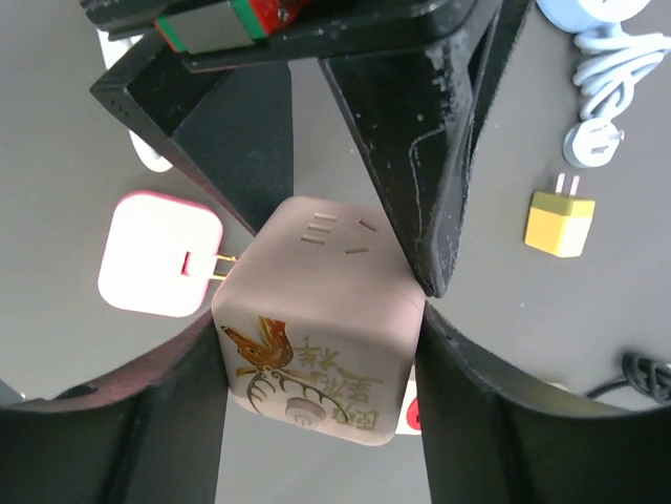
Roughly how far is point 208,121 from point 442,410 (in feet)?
0.344

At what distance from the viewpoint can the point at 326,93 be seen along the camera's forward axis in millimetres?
247

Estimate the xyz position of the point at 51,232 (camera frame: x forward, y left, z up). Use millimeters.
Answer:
(213, 149, 12)

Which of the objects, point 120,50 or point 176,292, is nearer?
point 120,50

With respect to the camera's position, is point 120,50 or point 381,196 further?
point 120,50

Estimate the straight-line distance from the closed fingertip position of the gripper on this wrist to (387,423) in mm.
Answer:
46

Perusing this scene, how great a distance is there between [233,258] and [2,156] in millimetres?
123

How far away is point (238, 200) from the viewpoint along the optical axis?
0.139 metres

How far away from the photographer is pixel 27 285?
0.708ft

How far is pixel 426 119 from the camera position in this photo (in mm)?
64

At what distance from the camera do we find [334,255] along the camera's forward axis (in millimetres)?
120

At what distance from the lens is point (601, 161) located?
1.046 feet

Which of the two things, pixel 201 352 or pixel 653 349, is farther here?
pixel 653 349

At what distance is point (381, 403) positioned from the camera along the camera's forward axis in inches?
4.47

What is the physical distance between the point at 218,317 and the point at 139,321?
6.31 inches

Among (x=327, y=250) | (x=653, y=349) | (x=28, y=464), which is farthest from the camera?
(x=653, y=349)

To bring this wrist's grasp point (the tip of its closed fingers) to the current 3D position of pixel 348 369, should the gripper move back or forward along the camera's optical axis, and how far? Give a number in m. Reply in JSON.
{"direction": "back", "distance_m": 0.040}

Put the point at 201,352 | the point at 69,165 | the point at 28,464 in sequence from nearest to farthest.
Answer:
the point at 28,464 → the point at 201,352 → the point at 69,165

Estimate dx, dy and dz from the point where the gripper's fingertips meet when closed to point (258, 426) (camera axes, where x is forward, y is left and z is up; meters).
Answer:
(0.150, 0.053, -0.105)

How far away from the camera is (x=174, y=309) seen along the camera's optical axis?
0.233 meters

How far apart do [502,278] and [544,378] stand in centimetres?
14.3

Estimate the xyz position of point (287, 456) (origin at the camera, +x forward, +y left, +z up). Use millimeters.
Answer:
(318, 37, -156)

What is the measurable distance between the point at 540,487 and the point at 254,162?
0.392ft

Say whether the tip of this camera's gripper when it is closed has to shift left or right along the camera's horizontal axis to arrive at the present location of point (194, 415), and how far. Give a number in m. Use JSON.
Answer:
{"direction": "left", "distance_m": 0.029}

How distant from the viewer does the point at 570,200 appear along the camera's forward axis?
0.306 m

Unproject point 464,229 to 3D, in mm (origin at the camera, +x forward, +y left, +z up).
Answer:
(319, -101, 20)

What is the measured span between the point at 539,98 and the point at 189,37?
1.009 ft
